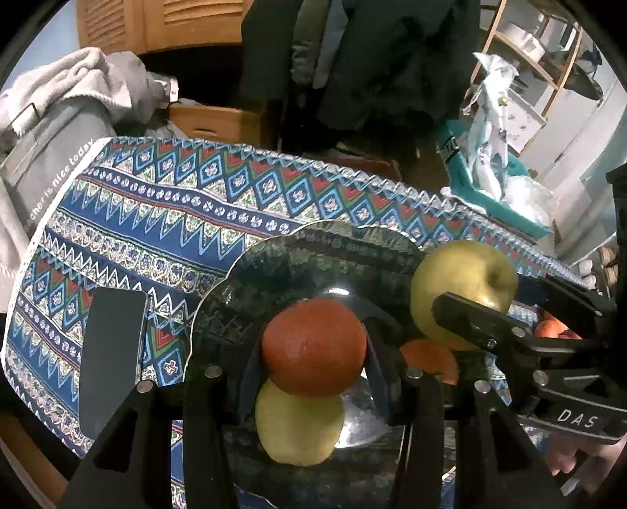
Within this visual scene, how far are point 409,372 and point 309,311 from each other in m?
0.048

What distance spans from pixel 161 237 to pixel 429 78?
0.558 metres

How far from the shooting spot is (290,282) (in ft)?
0.732

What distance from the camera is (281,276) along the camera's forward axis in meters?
0.224

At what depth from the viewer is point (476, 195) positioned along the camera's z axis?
0.368m

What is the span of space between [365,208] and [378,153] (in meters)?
0.521

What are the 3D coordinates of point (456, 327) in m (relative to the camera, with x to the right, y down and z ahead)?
(0.069, 0.030, 0.097)

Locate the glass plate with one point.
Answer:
(274,270)

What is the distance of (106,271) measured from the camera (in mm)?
189

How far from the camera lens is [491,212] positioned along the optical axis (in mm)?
394

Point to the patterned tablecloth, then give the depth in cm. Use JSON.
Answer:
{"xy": [176, 204], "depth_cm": 22.7}

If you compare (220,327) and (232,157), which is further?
(232,157)

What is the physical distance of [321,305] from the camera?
105mm

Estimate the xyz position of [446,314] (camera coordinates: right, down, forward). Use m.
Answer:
(0.066, 0.025, 0.103)

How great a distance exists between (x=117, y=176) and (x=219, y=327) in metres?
0.237

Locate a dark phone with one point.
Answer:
[112, 360]

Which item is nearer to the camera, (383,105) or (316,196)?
(316,196)

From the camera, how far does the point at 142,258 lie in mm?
204

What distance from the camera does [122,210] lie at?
0.213 meters

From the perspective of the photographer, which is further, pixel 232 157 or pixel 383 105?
pixel 383 105
